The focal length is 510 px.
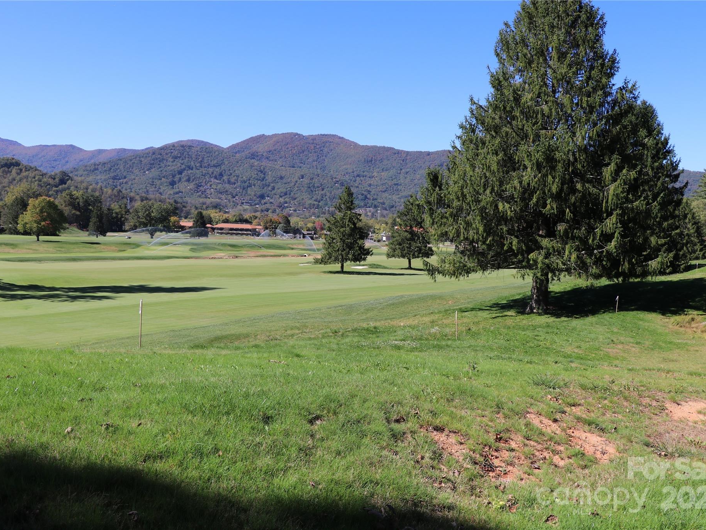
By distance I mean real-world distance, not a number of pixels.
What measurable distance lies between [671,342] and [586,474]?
644 inches

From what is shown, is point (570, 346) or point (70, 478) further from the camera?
point (570, 346)

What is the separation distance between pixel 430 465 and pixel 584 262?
1956 centimetres

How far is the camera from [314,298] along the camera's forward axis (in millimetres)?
39784

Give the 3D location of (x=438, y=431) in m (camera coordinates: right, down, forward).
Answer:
(1.34, 2.61, 8.04)

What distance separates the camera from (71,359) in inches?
399

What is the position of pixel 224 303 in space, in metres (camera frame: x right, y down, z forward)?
(-8.90, 2.70, 35.69)

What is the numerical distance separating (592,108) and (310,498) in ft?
77.6

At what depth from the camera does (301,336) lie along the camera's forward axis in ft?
68.0

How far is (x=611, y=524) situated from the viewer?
235 inches

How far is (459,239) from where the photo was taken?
83.6 ft

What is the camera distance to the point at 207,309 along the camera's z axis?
3273 cm

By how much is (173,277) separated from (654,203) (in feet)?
154

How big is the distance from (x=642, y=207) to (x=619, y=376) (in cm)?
1244

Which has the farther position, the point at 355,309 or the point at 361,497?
the point at 355,309

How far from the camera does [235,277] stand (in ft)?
194

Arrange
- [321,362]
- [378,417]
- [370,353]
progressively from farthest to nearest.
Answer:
1. [370,353]
2. [321,362]
3. [378,417]

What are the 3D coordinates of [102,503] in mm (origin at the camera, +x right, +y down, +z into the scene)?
(-2401, 2286, 4944)

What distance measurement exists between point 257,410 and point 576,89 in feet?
75.5

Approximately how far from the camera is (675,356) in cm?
1848

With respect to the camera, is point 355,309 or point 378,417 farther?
point 355,309

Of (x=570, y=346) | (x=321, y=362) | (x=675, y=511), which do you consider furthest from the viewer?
(x=570, y=346)

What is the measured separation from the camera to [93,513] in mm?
4756
